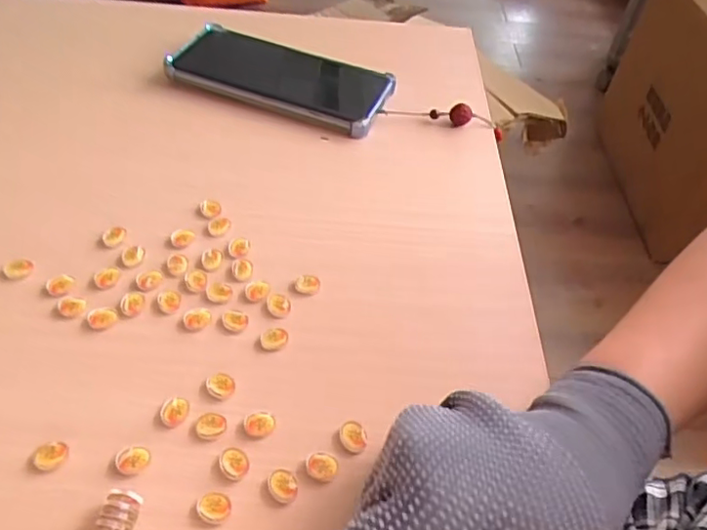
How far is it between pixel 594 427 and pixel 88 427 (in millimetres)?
219

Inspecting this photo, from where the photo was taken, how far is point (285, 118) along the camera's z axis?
445 millimetres

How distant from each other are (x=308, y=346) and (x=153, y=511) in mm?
105

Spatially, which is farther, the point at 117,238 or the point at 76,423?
the point at 117,238

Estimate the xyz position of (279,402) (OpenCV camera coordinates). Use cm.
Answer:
(-3.6, 6.7, 28.7)

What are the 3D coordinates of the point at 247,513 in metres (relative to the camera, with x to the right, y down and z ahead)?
(-0.045, 0.106, 0.252)

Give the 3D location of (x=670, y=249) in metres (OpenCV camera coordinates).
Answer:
(0.743, -0.037, 1.390)

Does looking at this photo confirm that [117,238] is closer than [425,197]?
Yes

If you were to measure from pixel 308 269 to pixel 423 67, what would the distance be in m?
0.300

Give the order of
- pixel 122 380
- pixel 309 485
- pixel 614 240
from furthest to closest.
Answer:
pixel 614 240, pixel 122 380, pixel 309 485

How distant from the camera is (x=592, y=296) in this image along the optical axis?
1.325 meters

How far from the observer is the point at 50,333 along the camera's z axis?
30.4 centimetres

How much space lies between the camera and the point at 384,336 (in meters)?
0.320

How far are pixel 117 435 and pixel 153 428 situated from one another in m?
0.016

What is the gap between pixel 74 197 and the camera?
0.384m

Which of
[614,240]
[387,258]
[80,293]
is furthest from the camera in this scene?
[614,240]

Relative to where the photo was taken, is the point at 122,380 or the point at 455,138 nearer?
the point at 122,380

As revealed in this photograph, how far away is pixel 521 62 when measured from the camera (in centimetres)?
199.8

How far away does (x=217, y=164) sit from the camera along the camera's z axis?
39.3 cm

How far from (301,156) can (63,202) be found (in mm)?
157

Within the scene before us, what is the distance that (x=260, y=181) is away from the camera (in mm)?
387

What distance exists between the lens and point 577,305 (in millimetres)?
1313

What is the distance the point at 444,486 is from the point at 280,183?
243 millimetres
